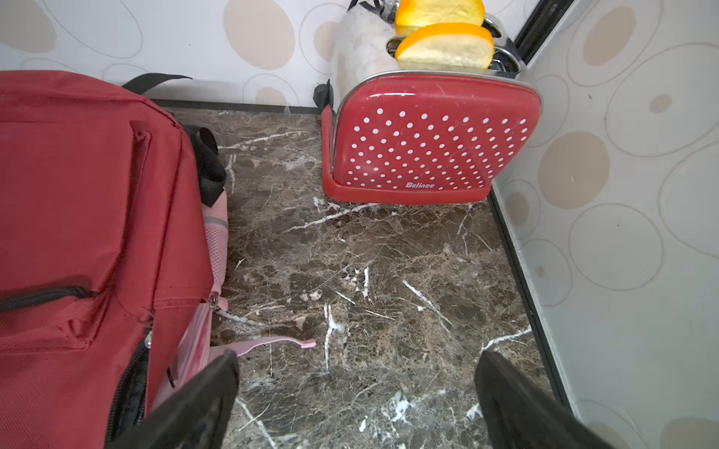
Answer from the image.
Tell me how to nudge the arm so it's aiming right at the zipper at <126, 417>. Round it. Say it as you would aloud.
seven inches to the left, then five inches down
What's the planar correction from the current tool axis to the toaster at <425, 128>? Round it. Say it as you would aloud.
three inches to the right, then two inches up
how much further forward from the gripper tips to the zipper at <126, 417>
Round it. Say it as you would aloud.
two inches
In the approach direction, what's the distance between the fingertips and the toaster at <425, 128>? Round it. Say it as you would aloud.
nine inches
